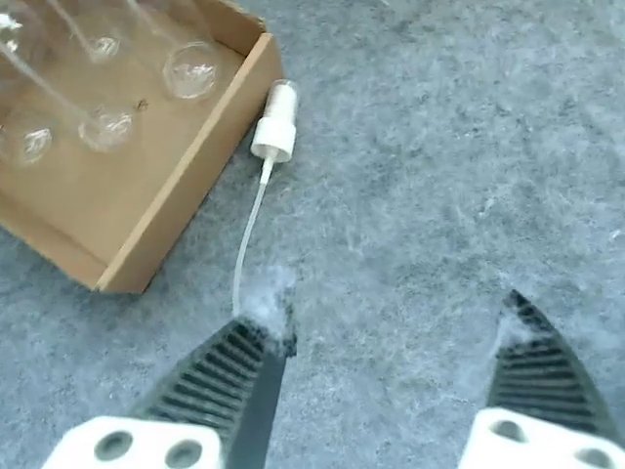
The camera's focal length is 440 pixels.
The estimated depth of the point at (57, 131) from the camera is 10.9 in.
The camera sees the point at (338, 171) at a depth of 9.8 in.
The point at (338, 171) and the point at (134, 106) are 5.3 in apart.
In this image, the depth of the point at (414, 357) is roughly 8.9 in.
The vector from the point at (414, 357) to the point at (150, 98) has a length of 8.5 in.
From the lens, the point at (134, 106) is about 10.8 in away.
